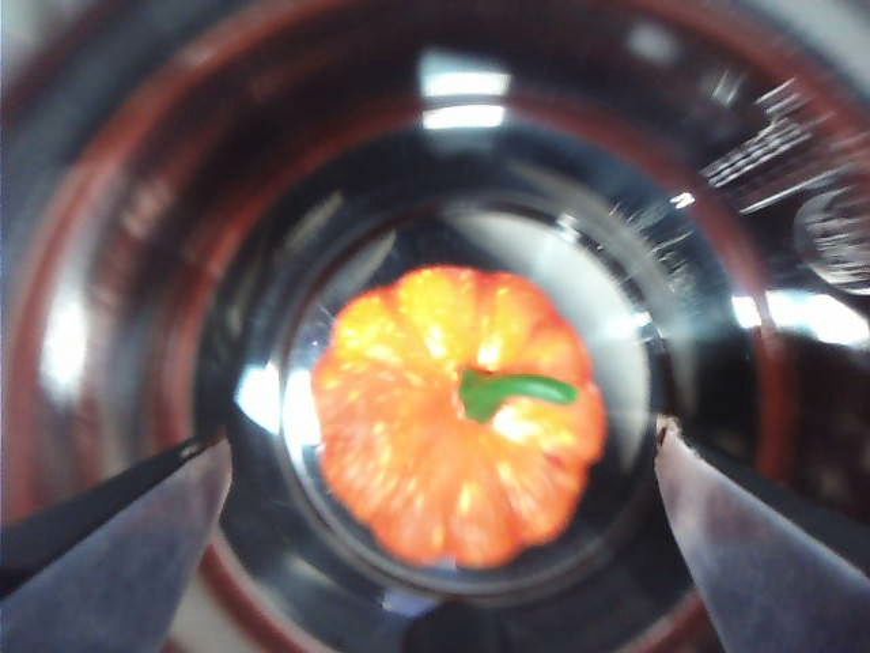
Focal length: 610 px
[request] Looking at the picture, what's the actual width of the pumpkin?
[reply] Something like 2.7 in.
